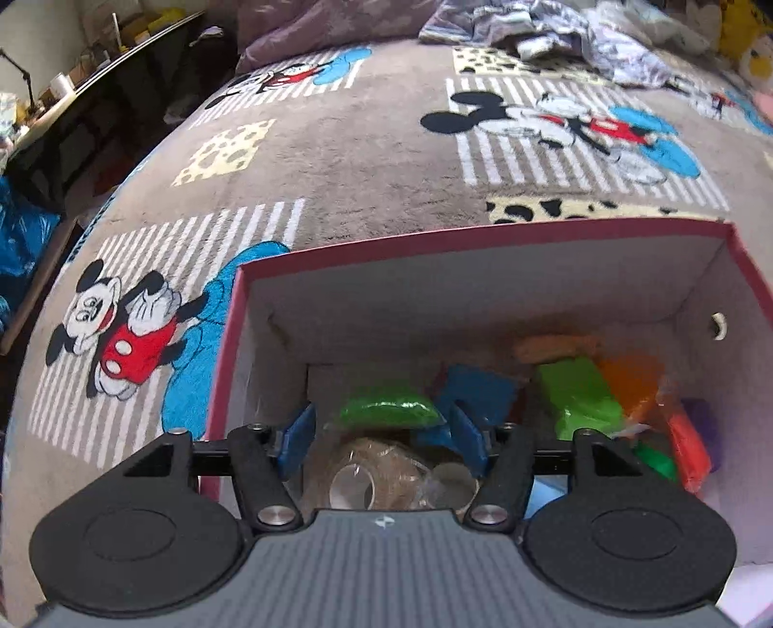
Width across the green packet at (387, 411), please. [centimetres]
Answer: ~2.0 centimetres
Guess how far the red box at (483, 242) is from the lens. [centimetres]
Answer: ~15.3 centimetres
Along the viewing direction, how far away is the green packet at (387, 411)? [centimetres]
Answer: ~16.6 centimetres
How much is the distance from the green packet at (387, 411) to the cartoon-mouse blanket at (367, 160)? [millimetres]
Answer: ~299 millimetres
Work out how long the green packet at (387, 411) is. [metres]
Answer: ~0.044 metres
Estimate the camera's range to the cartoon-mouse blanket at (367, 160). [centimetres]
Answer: ~36.9 centimetres
